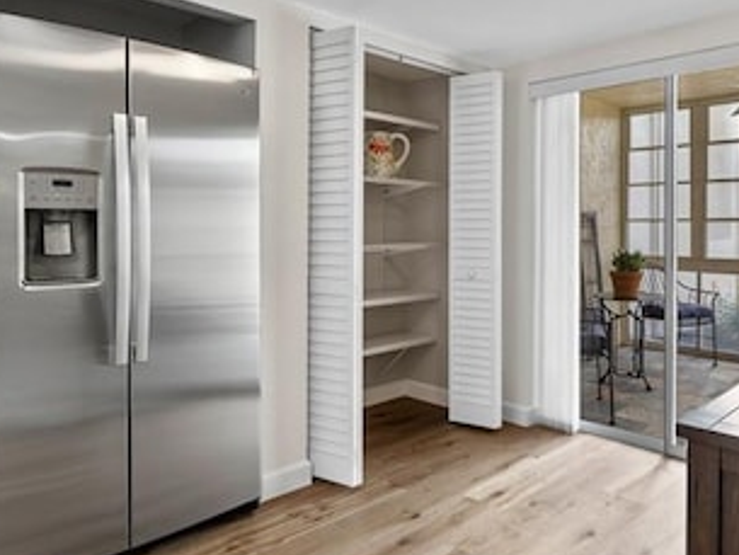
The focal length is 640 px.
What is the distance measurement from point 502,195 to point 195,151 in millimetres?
2077

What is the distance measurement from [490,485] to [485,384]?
2.95ft

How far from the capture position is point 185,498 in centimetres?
269

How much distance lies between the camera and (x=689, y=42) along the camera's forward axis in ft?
9.99

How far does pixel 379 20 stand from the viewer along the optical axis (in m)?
3.23

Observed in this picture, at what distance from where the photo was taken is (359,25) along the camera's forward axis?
3.12 metres

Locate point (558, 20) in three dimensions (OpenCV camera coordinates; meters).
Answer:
(0.99, -1.34, 3.11)

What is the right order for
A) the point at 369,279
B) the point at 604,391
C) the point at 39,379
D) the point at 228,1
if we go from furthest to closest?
the point at 369,279 > the point at 604,391 > the point at 228,1 > the point at 39,379

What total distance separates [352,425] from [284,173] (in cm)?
124

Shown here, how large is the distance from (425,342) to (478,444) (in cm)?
93

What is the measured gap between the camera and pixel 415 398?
4704 mm

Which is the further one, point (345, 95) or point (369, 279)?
point (369, 279)

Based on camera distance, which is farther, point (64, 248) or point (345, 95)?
point (345, 95)

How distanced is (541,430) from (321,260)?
1.82 meters

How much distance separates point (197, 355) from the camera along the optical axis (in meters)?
2.68

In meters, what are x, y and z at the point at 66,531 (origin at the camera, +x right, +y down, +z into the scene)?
(-1.02, 0.86, 2.40)

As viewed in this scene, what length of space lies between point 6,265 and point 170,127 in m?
0.74

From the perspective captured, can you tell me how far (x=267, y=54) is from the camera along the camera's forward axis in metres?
2.92

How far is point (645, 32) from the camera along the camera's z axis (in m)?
3.22

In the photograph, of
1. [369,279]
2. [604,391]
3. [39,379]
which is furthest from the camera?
[369,279]

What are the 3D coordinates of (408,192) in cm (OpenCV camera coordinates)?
(31, -64, 465)

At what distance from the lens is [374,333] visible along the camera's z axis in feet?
15.2

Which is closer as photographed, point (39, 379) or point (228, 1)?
point (39, 379)
